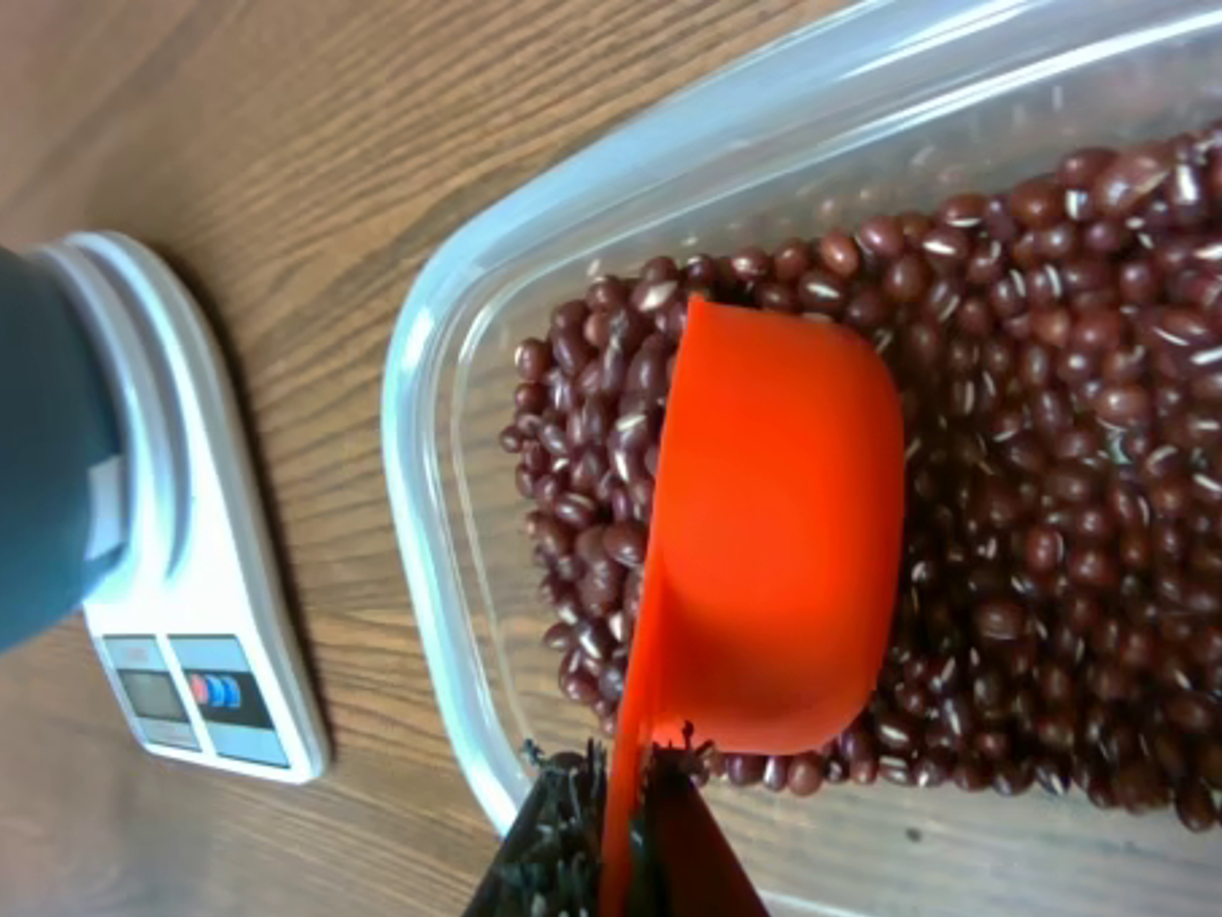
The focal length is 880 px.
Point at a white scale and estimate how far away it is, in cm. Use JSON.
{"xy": [187, 610], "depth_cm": 33.2}
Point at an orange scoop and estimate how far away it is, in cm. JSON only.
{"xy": [762, 632], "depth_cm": 10.7}
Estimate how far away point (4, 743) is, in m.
0.625
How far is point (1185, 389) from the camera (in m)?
0.119
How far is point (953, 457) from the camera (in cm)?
13.8
